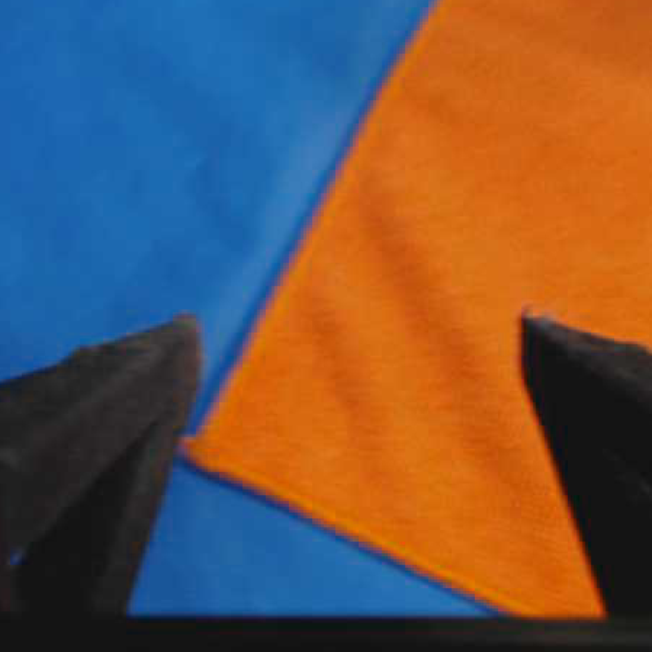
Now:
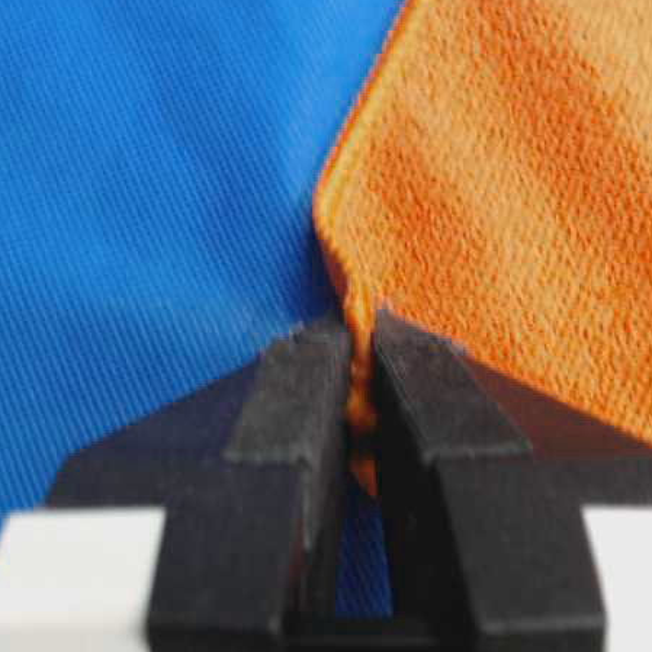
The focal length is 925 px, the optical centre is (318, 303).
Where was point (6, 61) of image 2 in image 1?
[57, 249]
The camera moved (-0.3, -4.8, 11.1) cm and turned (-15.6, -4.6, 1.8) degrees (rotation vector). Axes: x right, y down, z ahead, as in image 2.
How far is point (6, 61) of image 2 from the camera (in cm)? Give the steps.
Match in image 1: (57, 249)
Lens distortion: small
With the camera's turn undone = (57, 249) rotated by (15.6, 4.6, -1.8) degrees = (119, -3)
Parallax in x = 119 - 6 = 113 px
Pixels from centre = 119 - 318 = -199 px
Depth = (focal length × move right - pixels from centre × move ahead) / parallax = (925 × (-0.3) - (-199) × 11.1) / 113 = (-277.5 - (-2208.9)) / 113 = 1931.4 / 113 = 17.1 cm
